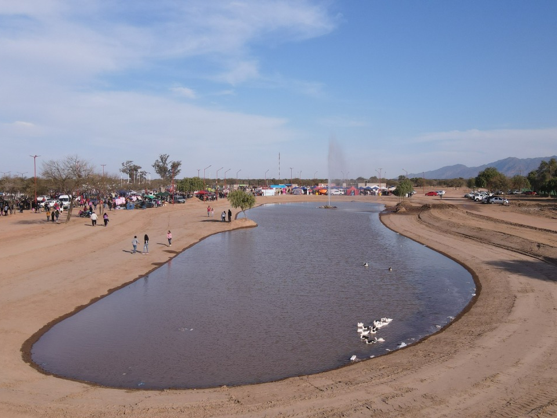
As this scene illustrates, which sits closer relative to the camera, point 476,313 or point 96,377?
point 96,377

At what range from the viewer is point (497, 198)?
7006 cm

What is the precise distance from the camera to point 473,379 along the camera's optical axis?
10607 mm

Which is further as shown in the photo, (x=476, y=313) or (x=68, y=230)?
(x=68, y=230)

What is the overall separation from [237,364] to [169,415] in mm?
4043

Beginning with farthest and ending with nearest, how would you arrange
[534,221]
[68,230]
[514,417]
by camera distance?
[534,221] → [68,230] → [514,417]

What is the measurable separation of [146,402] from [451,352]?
8343 millimetres

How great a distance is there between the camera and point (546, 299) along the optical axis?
17.4 metres

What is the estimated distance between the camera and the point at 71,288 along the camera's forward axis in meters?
21.2

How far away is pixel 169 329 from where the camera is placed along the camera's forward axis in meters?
16.8

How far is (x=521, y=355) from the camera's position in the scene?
12016 millimetres

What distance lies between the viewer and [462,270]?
26807 mm

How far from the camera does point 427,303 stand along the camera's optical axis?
19630mm

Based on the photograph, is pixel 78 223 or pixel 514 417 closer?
pixel 514 417

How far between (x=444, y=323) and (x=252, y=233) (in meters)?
30.5

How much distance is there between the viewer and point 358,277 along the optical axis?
2497cm

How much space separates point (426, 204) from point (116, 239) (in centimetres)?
4602

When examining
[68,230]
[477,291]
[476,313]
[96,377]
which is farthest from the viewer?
[68,230]

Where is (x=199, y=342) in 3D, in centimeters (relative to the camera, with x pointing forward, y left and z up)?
(1532, 261, -449)

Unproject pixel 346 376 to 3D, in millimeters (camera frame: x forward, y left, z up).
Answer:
(11409, -1737, -4277)

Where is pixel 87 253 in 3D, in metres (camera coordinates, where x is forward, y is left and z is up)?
(29.22, 11.98, -2.80)

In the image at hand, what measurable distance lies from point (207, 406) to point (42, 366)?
6.23m

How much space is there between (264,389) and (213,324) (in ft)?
21.6
